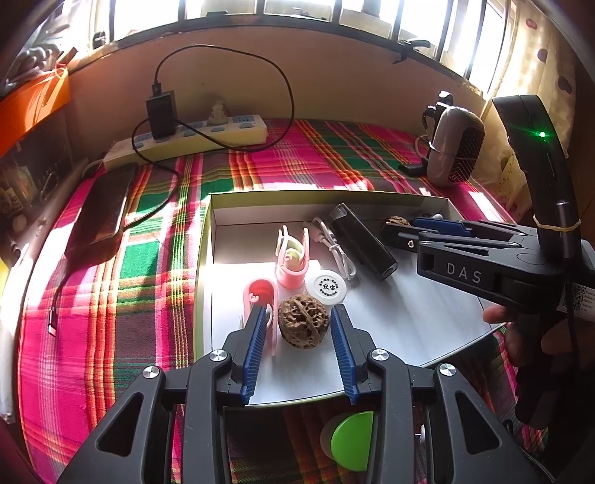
What depth would a depth sensor at the camera report for the white cap at (327,288)? -> 14.2 cm
Check whether the distance from the camera to the red clip at (259,292) exceeds 20 cm. -> no
Tell me the distance from the viewpoint to the black case at (362,241). -> 16.6 cm
Report the depth value at the pink clip at (292,261). -> 15.8 cm
Can you tell how much farther the camera is from point (157,229) than from the walnut at (304,321)? -> 6.5 cm
